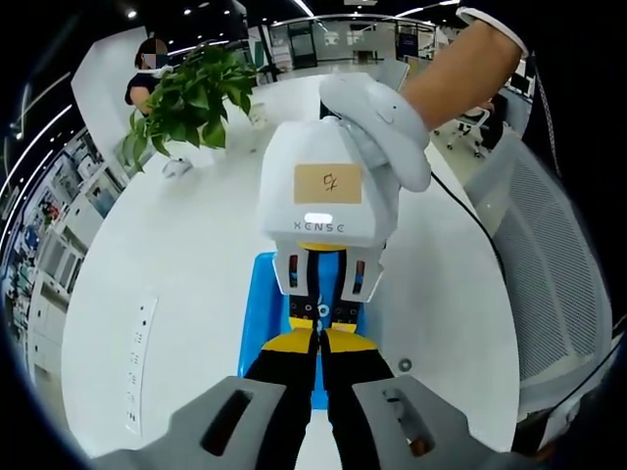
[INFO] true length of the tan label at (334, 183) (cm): 2.6
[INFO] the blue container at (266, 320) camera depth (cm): 23.1
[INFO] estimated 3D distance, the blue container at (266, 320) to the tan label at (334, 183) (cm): 20.8
